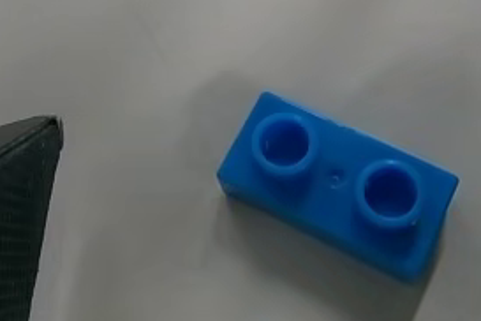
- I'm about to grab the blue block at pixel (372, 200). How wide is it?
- Approximately 0.016 m.
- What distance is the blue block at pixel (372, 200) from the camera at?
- Approximately 0.098 m.
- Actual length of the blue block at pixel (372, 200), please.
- Approximately 0.031 m.
